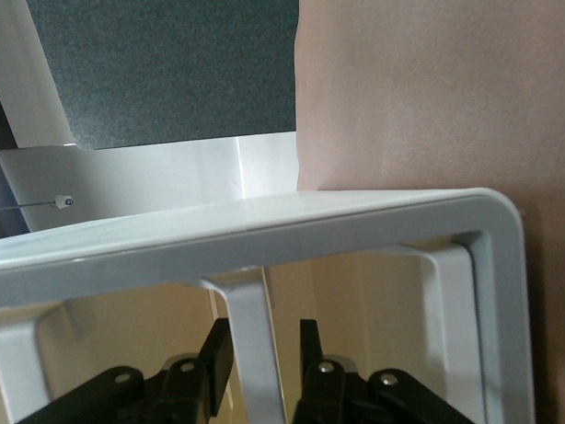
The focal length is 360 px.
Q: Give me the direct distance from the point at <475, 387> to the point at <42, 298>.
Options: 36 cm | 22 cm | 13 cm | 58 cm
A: 13 cm
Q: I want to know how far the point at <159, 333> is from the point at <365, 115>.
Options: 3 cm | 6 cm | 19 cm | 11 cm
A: 19 cm
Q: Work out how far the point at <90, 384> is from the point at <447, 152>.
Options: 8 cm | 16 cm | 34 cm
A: 16 cm
